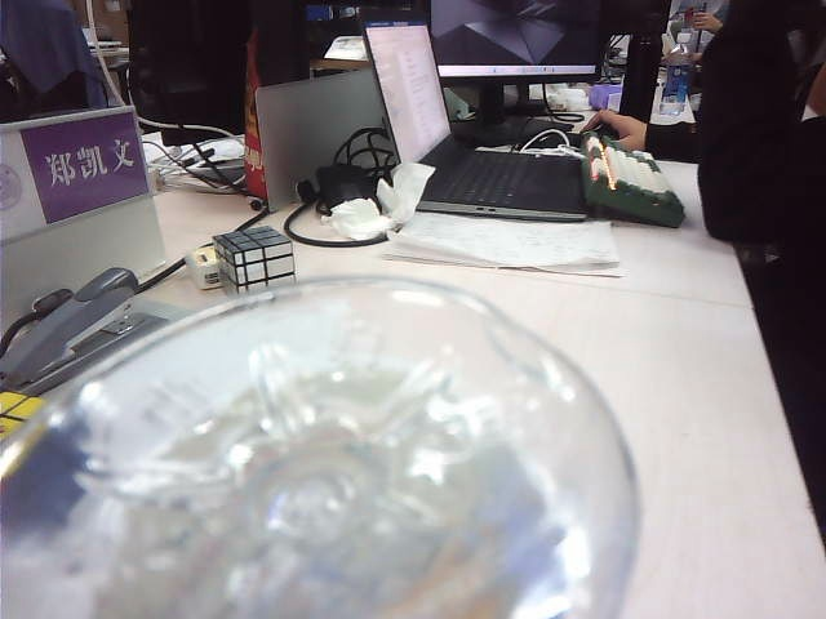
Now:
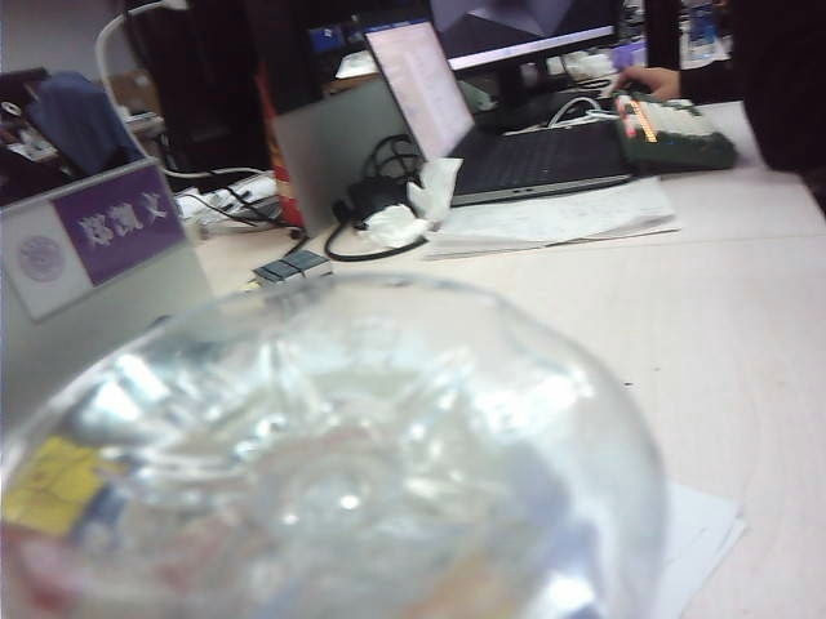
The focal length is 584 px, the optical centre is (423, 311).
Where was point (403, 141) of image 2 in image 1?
[379, 135]
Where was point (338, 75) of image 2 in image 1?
[327, 55]
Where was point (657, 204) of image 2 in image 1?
[605, 248]
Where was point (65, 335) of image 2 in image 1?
[9, 268]
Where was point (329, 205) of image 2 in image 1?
[296, 183]
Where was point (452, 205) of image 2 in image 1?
[417, 209]
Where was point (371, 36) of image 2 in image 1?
[370, 31]
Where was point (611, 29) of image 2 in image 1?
[593, 68]
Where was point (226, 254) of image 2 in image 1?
[182, 211]
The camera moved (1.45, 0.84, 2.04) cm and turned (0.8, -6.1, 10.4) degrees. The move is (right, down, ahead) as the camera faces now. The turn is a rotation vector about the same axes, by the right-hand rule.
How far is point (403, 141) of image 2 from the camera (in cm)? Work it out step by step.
Match in image 1: (379, 135)
Lens distortion: small
With the camera's turn undone = (379, 135) rotated by (-0.8, 6.1, -10.4) degrees = (411, 150)
Disparity in y = 150 - 141 = 9 px, too small to triangulate
Depth ≈ 96.9 cm
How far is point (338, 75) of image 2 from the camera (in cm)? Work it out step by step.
Match in image 1: (327, 55)
Lens distortion: small
With the camera's turn undone = (327, 55) rotated by (-0.8, 6.1, -10.4) degrees = (347, 84)
Disparity in x = 347 - 338 = 9 px, too small to triangulate
Depth ≈ 118.3 cm
